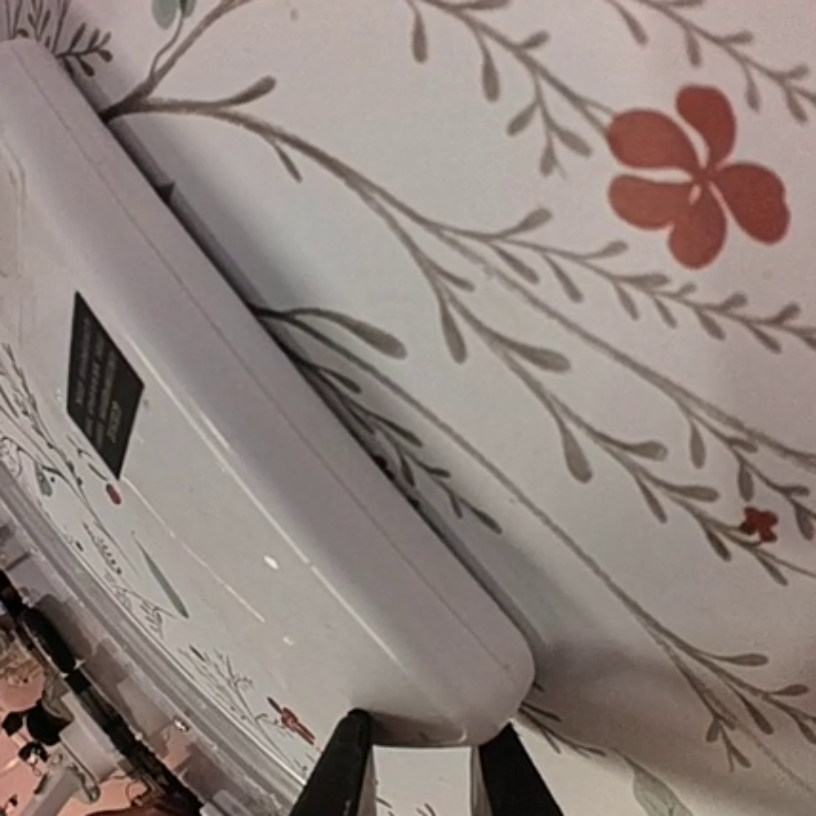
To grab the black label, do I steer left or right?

left

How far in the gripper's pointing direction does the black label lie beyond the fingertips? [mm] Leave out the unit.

20

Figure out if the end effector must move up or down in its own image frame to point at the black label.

up

